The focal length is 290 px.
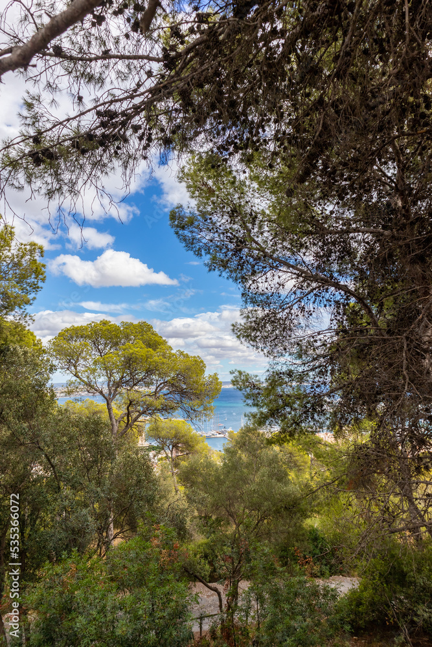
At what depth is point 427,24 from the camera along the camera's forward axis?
1.52 metres

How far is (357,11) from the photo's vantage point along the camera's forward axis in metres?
1.48

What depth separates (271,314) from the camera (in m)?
3.77

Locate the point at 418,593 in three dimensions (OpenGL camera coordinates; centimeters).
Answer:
(332, -445, -475)

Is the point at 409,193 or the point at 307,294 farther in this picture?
the point at 307,294

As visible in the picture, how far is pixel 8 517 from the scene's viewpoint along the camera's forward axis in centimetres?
491

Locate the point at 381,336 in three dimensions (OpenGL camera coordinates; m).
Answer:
(1.49, -0.12, -2.60)

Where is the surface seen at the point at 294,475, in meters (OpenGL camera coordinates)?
(3.33, -6.46, -12.30)

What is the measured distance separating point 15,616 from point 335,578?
397 inches

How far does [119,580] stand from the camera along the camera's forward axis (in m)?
3.45

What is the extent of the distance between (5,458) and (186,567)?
4.86 m

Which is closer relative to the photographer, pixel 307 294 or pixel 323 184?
pixel 323 184

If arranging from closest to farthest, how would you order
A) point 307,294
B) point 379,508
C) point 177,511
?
point 379,508 < point 307,294 < point 177,511

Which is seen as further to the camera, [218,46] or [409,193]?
[409,193]

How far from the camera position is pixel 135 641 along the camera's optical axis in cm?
249

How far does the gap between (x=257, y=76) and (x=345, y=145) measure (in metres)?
0.84

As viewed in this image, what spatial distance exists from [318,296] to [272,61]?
232 centimetres

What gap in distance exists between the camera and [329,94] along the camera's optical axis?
6.98ft

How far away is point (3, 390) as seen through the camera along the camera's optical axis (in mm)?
5375

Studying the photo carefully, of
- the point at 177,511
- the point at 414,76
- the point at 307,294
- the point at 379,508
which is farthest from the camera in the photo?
the point at 177,511

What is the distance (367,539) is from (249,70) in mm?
3510

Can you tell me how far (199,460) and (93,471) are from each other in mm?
6406

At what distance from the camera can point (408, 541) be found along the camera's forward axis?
8.44ft
